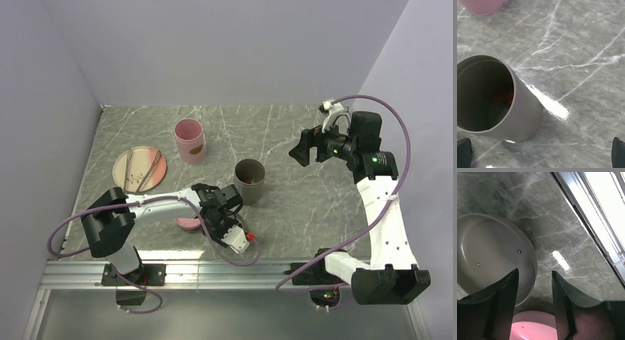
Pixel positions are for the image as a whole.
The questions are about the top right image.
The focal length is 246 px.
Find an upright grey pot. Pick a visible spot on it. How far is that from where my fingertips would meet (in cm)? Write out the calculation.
Where the fingertips would meet: pixel (539, 144), depth ~ 14.9 cm
Upright grey pot: pixel (521, 119), depth ~ 35.2 cm
Ahead = object depth - fingertip depth = 35.2 - 14.9 = 20.3 cm
Right of the fingertips ~ -3.3 cm
Down from the fingertips ~ -1.1 cm
Distance = sqrt(ahead**2 + right**2 + down**2) = sqrt(20.3**2 + (-3.3)**2 + (-1.1)**2) = 20.6 cm
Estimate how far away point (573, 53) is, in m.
0.46
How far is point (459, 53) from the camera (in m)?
0.51
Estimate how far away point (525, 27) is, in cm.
49.5
